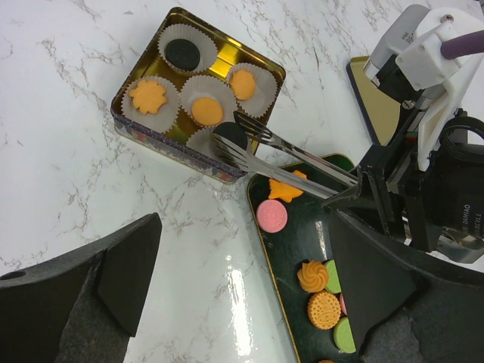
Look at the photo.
As a diptych made by cutting this image in two, which panel shows the orange flower-shaped cookie at pixel x=148, y=94, right or left?
Left
Which side of the round orange cookie at pixel x=323, y=306 needs a block so the orange flower-shaped cookie at pixel x=148, y=94 can't slide sideways into it, right or left, from the camera's view?
Left
Reading the photo row by row from the top, which of the round orange cookie at pixel x=323, y=306 or the orange flower-shaped cookie at pixel x=148, y=94 would you reach first?
The orange flower-shaped cookie
In a coordinate system for this image where y increases upward, would the round orange cookie at pixel x=323, y=306 get a higher y value than the pink cookie at pixel x=271, y=213?
No
